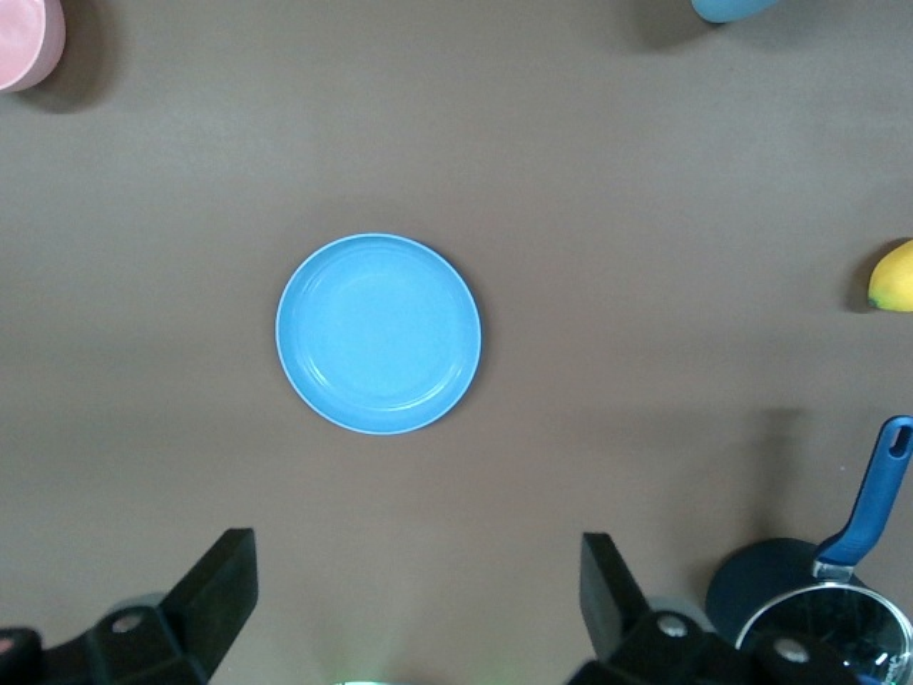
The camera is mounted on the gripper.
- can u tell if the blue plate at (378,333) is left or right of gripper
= left
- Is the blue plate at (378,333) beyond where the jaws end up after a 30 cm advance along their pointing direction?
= Yes.
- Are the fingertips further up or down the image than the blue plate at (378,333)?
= Down.
